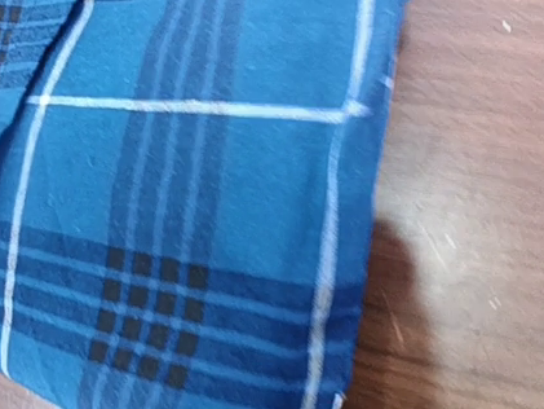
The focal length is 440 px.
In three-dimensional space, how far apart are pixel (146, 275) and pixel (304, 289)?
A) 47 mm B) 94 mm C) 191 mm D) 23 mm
A
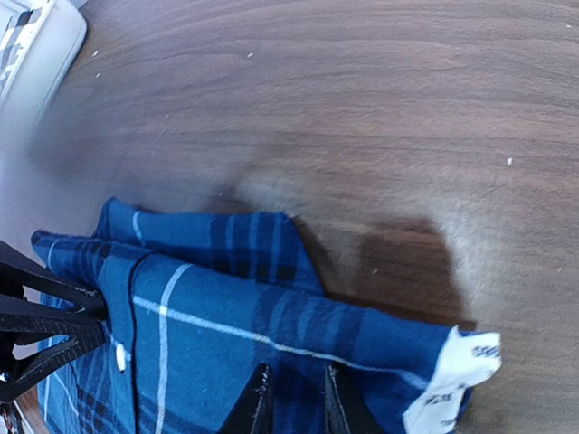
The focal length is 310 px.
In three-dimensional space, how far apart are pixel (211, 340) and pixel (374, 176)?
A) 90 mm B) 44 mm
A
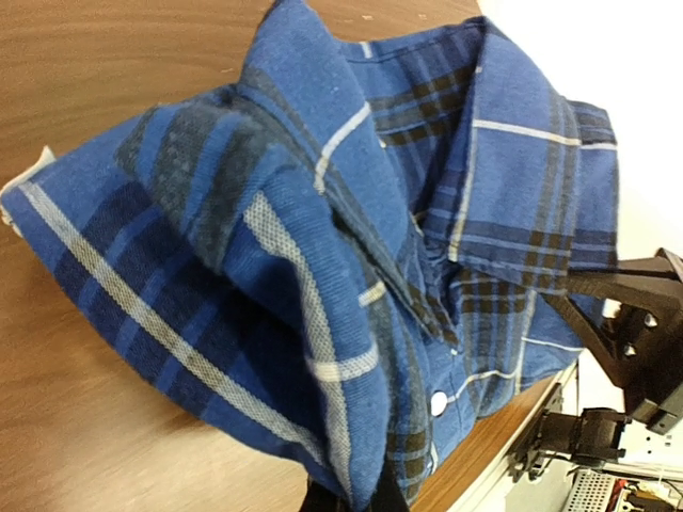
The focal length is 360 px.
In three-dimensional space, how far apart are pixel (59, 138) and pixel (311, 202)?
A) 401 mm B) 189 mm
B
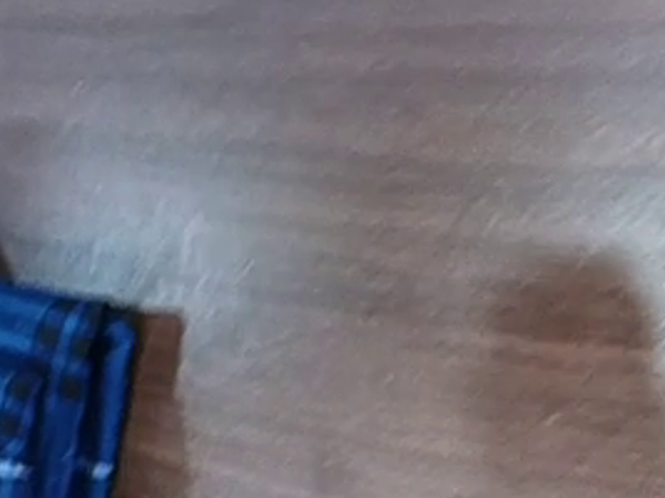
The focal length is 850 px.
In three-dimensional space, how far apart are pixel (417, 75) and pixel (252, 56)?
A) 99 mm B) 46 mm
B
